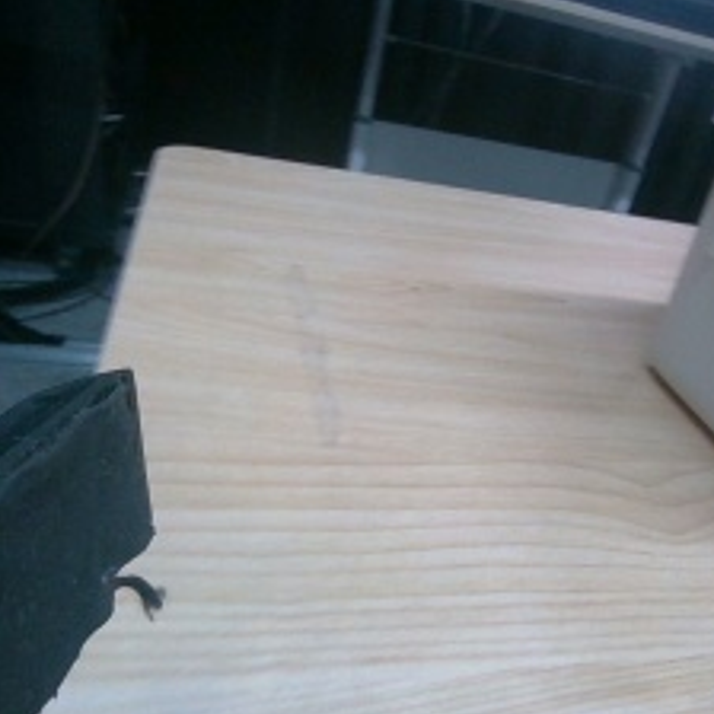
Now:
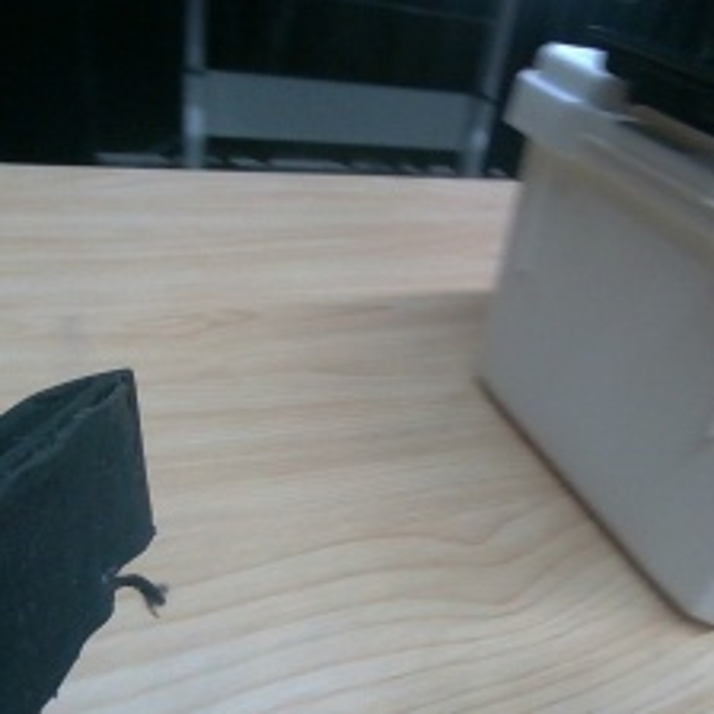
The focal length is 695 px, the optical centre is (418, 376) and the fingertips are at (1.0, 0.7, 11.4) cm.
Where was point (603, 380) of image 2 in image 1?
out of view
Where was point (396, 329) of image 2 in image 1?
[571, 318]
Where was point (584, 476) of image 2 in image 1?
out of view
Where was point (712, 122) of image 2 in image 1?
out of view
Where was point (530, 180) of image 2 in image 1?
out of view
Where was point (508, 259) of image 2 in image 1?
[683, 260]
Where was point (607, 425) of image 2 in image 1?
out of view
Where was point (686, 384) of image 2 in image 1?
out of view
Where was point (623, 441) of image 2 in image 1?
out of view
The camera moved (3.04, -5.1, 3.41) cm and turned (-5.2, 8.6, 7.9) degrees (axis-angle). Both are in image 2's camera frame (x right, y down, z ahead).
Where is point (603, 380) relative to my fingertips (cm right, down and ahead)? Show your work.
Match in image 1: out of view, so can't triangulate
Depth ~ 24.4 cm
Right of the camera = (x - centre x) * depth / focal length = (603 - 418) * 24.4 / 695 = 6.5 cm
Down from the camera = (y - centre y) * depth / focal length = (380 - 376) * 24.4 / 695 = 0.1 cm
From the fingertips = (right, down, depth) - fingertips = (6.5, 0.1, 24.4) - (1.0, 0.7, 11.4) = (5.5, -0.6, 13.0) cm
Between the fingers? no
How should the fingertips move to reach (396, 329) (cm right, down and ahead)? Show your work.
Match in image 1: (571, 318)
Lens distortion: small
With the camera's turn undone = (571, 318) rotated by (5.2, -8.6, -7.9) degrees = (452, 242)
Shift in y = 242 - 329 = -87 px
Pixels from centre = 242 - 376 = -134 px
Depth = (focal length * move down - pixels from centre * move ahead) / shift = (695 * (-5.1) - (-134) * 3.41) / (-87) = (-3544.5 - (-456.94)) / (-87) = -3087.56 / (-87) = 35.5 cm
Right of the camera = (x - centre x) * depth / focal length = (396 - 418) * 35.5 / 695 = -1.1 cm
Down from the camera = (y - centre y) * depth / focal length = (329 - 376) * 35.5 / 695 = -2.4 cm
From the fingertips = (right, down, depth) - fingertips = (-1.1, -2.4, 35.5) - (1.0, 0.7, 11.4) = (-2.1, -3.1, 24.1) cm
Between the fingers? no
